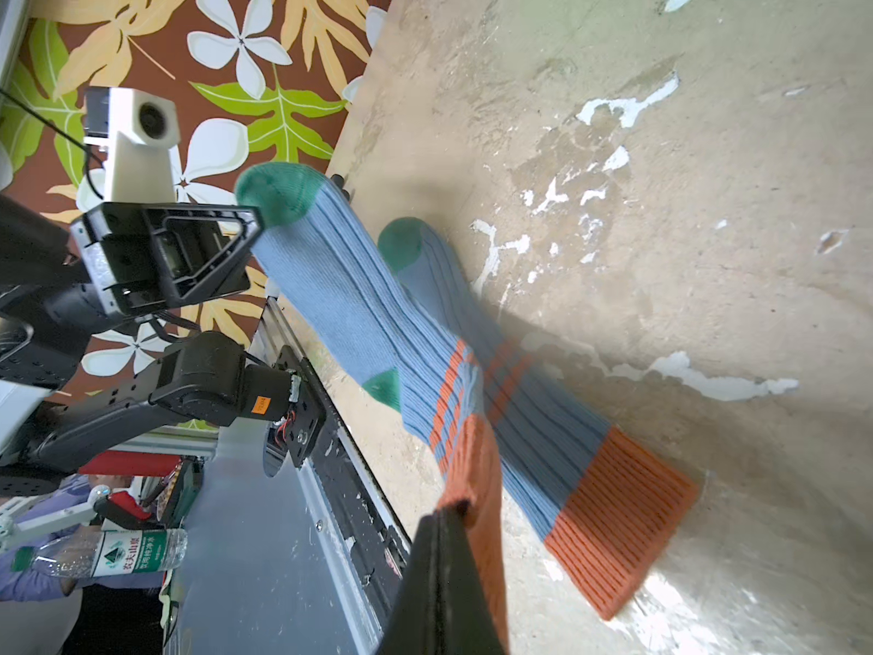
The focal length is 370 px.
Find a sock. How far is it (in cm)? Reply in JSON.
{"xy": [602, 499], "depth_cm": 17.4}
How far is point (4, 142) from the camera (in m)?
0.480
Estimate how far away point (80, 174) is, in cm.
52.9
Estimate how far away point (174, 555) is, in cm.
68.3
